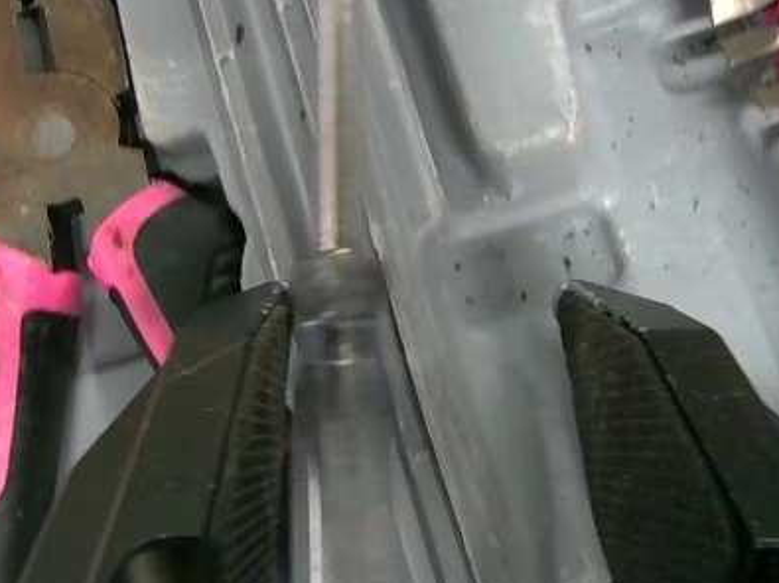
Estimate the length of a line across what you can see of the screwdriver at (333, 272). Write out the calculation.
Real size ≈ 1.1 cm
Edge pixels: (297, 273), (382, 272)
Size in pixels = sqrt((382 - 297)^2 + (273 - 272)^2) = 85 px
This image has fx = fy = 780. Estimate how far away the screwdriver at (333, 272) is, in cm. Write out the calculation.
Depth = focal length * real size / size in pixels = 780 * 1.1 / 85 = 10.1 cm
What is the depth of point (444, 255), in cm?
11.1
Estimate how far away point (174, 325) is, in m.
0.11
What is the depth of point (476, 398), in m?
0.11
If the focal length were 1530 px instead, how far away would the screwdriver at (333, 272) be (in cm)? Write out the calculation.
Depth = focal length * real size / size in pixels = 1530 * 1.1 / 85 = 19.8 cm
